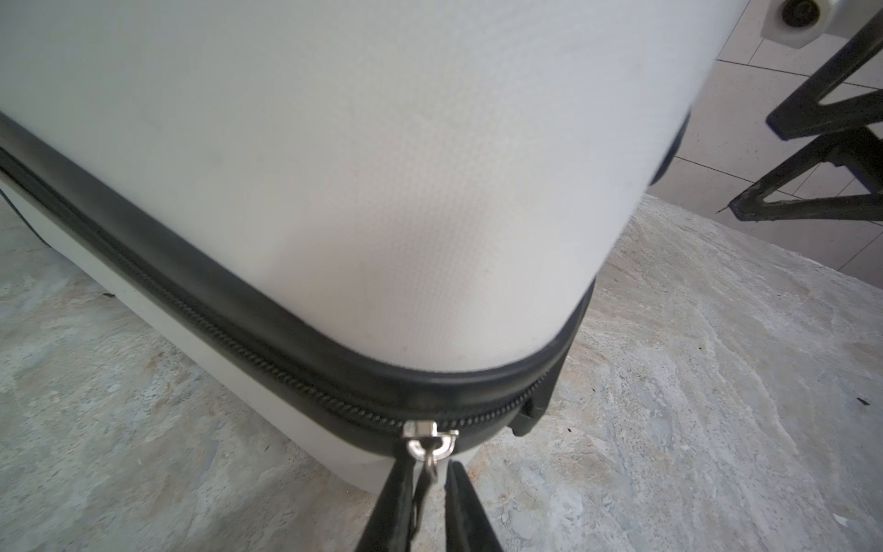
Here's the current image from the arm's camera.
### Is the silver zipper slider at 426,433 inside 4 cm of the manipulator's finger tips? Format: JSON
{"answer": true}

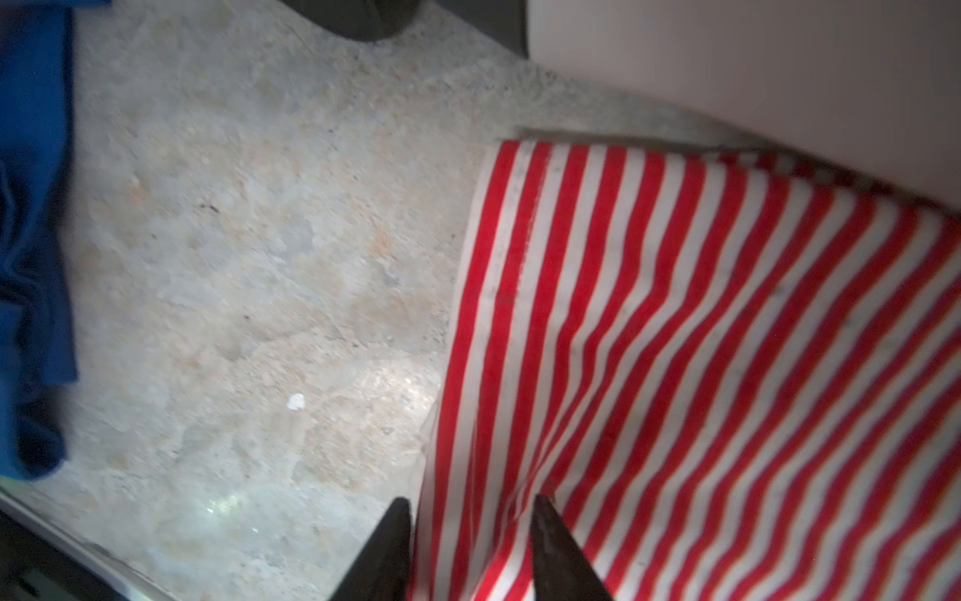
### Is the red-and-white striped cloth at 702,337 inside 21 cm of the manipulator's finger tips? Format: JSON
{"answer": true}

